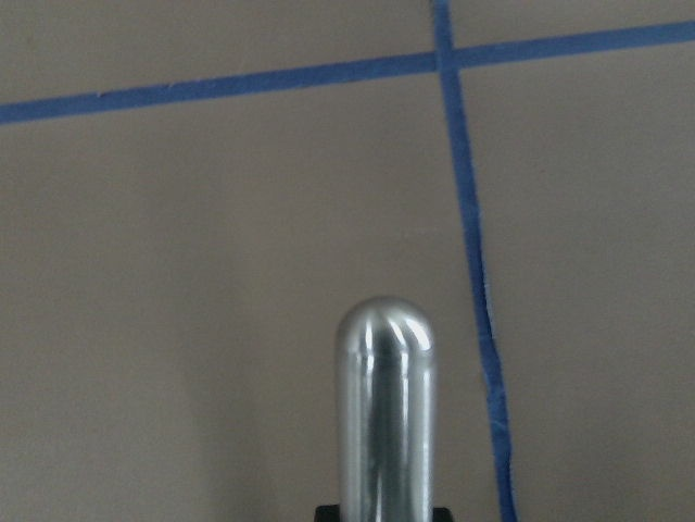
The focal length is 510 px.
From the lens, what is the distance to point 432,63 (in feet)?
0.841

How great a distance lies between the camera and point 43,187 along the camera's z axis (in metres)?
0.262

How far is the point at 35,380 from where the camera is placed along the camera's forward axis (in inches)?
10.65

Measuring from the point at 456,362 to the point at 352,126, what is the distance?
0.135 metres

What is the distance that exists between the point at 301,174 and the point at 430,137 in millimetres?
69

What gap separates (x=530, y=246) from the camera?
0.263m

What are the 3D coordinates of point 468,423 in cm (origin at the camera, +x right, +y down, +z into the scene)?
(6.5, 8.6, 27.2)

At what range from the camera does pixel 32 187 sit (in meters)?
0.262

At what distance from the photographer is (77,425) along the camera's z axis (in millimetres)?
273

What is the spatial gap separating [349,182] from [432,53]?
3.04 inches

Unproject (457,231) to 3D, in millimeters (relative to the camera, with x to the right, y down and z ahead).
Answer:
(57, -17, 262)

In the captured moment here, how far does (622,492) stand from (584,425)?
0.143 ft

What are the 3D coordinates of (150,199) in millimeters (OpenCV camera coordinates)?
(-102, -33, 261)

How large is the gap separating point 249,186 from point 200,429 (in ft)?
0.434

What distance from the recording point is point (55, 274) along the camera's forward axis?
26.5 centimetres

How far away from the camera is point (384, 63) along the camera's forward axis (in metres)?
0.256

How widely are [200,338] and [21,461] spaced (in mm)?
122

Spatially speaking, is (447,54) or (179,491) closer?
(447,54)

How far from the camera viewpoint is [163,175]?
0.854 ft
